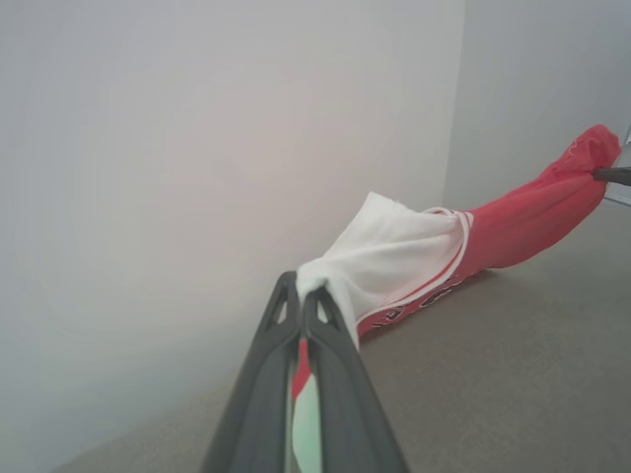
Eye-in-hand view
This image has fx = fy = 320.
Question: From where this photo was taken, how far away is the surface at column 539, row 338? A rough figure will do.
Answer: 355 mm.

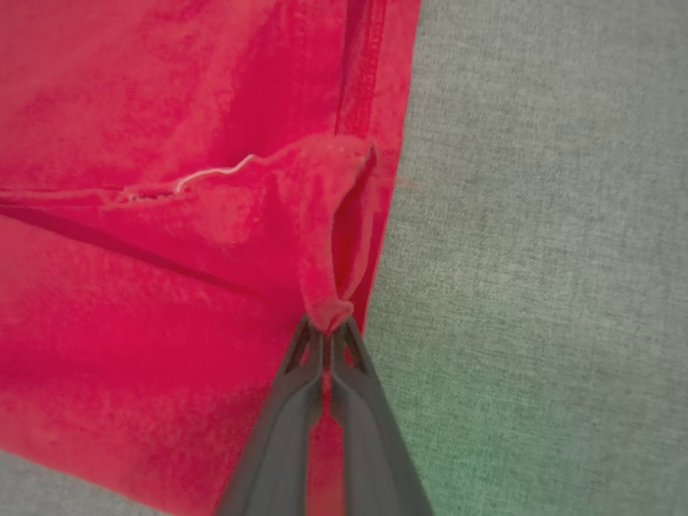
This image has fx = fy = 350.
Question: From where this photo was taken, how far away is the surface at column 495, row 368? A rough figure will do.
Answer: 108 mm.

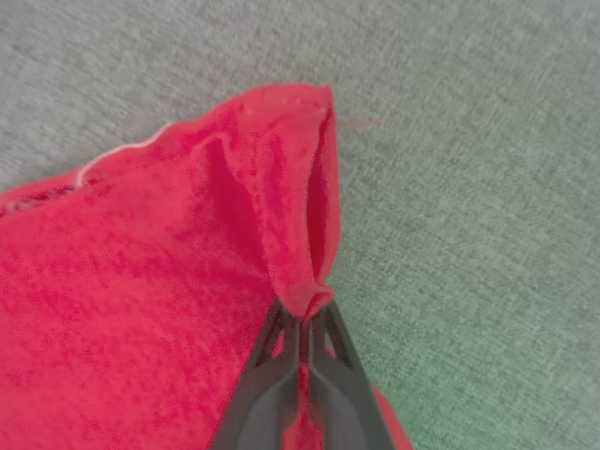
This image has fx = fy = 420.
Question: From where this photo was taken, how far away is the garment at column 98, row 308? A rough figure will do.
Answer: 113 mm.

